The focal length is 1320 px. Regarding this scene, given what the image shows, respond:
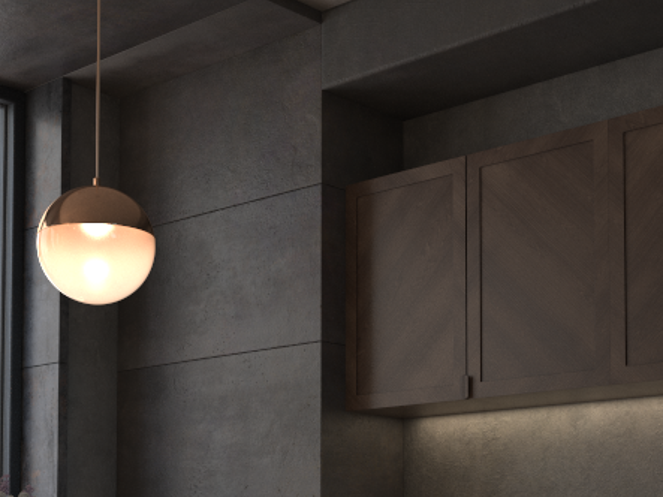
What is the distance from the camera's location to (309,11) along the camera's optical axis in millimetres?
5169

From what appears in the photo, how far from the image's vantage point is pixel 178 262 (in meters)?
5.55

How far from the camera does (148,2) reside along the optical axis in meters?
5.02

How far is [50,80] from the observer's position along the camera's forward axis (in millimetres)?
5768

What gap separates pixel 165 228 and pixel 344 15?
1182mm

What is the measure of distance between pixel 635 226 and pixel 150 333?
86.9 inches

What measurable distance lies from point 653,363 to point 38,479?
264cm

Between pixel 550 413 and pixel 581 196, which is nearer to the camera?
pixel 581 196

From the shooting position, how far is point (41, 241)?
8.79 feet

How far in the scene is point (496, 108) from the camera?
17.1 ft

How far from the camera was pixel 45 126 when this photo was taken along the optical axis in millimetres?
5759

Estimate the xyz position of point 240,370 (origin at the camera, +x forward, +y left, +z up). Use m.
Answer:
(5.20, 0.36, -0.48)

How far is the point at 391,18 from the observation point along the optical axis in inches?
196

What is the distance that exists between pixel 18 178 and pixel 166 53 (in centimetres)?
88

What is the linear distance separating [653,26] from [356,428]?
5.74ft

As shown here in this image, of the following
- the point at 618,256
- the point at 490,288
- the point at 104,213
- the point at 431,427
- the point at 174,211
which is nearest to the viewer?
the point at 104,213

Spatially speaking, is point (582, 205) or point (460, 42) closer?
point (582, 205)

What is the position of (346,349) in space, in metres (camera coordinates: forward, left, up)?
(5.03, -0.06, -0.38)

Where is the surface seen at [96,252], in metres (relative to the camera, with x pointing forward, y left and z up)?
(2.63, 0.46, -0.01)

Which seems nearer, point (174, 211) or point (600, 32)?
point (600, 32)

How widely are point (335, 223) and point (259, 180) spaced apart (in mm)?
398

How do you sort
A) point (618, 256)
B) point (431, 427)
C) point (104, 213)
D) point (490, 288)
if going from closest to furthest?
point (104, 213) < point (618, 256) < point (490, 288) < point (431, 427)

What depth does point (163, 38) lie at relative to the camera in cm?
534
